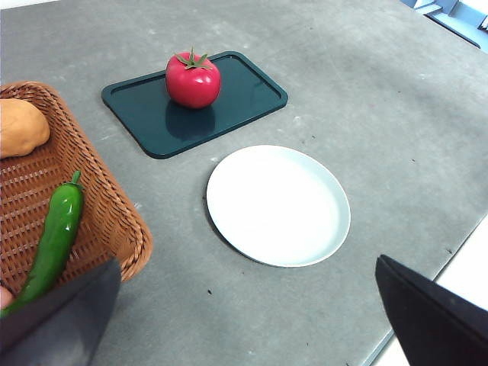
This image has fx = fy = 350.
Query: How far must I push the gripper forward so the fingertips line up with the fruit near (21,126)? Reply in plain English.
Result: 0.276m forward.
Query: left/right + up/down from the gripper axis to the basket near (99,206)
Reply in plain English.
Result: The gripper should go 0.159m left and 0.080m down.
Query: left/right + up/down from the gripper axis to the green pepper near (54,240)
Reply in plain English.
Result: It's 0.189m left and 0.098m down.
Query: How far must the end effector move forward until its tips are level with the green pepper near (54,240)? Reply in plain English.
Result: Roughly 0.190m ahead of the tips.
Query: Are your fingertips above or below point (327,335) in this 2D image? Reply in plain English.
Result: The fingertips appear above point (327,335) in the 2D image.
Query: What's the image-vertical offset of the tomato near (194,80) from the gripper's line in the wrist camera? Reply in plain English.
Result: Moving 0.036m up aligns it.
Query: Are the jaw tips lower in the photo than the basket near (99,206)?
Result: Yes.
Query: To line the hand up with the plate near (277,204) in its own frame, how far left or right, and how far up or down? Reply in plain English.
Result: The gripper should go 0.036m right and 0.115m down.
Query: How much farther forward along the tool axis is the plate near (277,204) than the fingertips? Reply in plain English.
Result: Close to 0.311m.
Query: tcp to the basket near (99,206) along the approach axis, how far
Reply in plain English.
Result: Approx. 0.230m.
